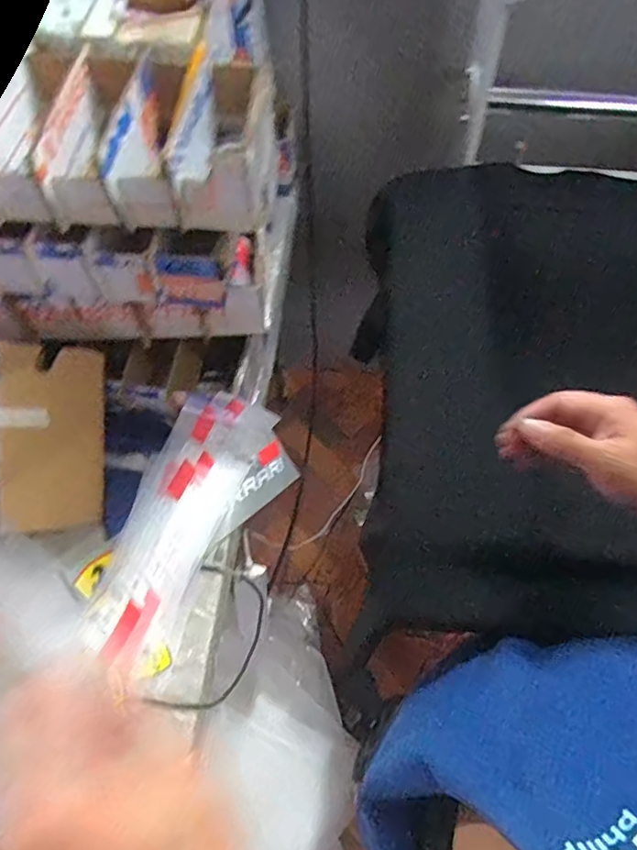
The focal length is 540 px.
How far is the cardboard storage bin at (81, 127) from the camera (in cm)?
50.9
